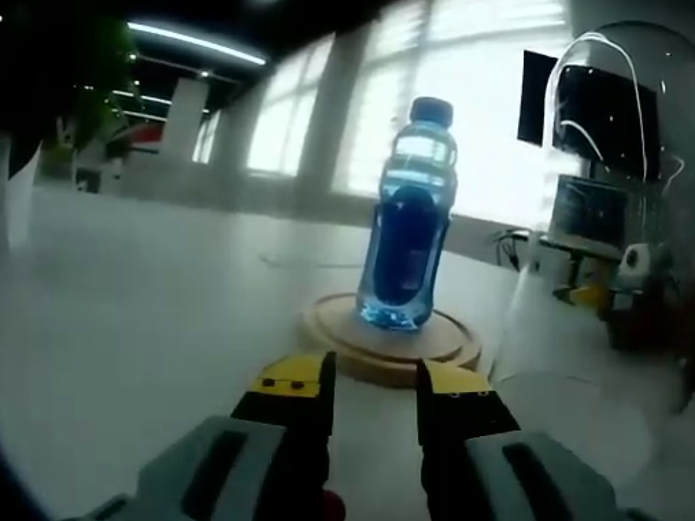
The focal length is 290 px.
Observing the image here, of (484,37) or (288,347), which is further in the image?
(484,37)

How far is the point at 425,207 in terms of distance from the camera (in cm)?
22.3

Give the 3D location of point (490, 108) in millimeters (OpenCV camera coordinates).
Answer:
(778, -843, 1312)

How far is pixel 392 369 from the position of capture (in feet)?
0.634

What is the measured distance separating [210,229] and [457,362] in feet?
2.013

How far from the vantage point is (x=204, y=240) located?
52.2 cm

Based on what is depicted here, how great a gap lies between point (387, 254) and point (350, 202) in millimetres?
2067

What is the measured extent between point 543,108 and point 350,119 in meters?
1.856

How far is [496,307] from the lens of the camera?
16.42 inches

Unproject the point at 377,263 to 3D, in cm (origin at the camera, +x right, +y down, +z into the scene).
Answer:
(2.6, 0.3, 24.7)

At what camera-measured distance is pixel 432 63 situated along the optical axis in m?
1.616

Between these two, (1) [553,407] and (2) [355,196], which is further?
(2) [355,196]

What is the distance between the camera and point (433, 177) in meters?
0.220

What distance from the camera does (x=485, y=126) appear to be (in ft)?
4.413

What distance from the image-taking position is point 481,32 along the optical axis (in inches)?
50.31

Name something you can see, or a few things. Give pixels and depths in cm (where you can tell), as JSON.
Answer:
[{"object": "blue Mizone bottle", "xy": [409, 228], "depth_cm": 22.8}, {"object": "clear glass dome cover", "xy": [649, 176]}]

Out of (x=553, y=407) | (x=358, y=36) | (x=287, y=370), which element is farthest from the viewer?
(x=358, y=36)

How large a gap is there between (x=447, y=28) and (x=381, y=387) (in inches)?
89.57
